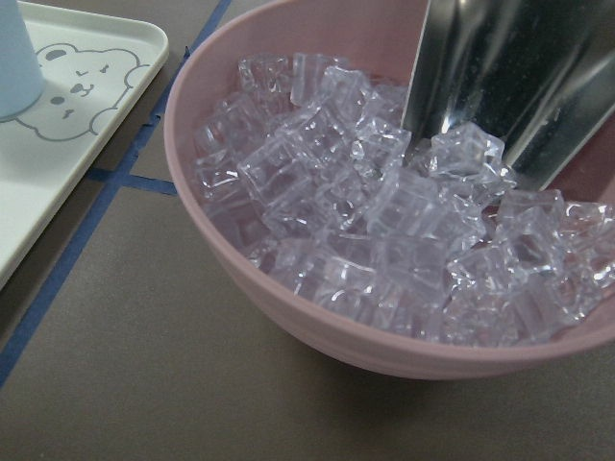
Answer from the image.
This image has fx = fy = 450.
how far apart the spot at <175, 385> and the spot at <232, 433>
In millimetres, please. 35 mm
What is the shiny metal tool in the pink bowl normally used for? It is normally used for picking up and moving loose items such as ice.
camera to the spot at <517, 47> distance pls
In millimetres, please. 206 mm
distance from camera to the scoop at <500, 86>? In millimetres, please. 217 mm
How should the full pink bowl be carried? Keep it level to avoid spills.
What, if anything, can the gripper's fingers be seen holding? No gripper fingers are in view, so it isn't possible to tell what they are holding.
